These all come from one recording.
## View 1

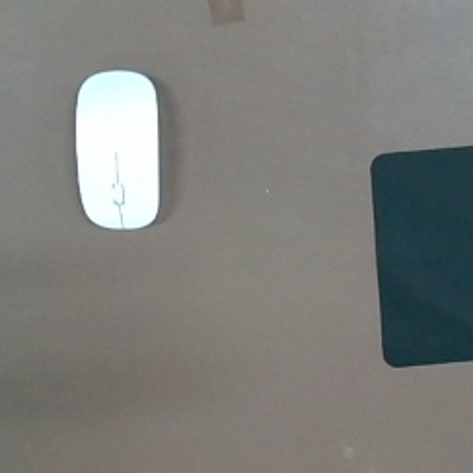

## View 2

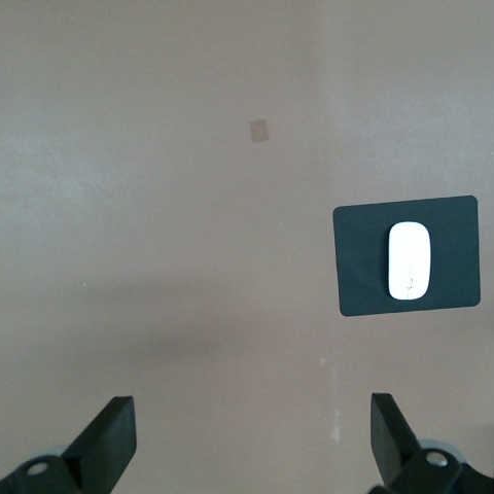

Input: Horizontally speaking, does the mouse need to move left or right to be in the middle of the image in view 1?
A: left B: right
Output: B
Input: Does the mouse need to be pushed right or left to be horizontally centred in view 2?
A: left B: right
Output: A
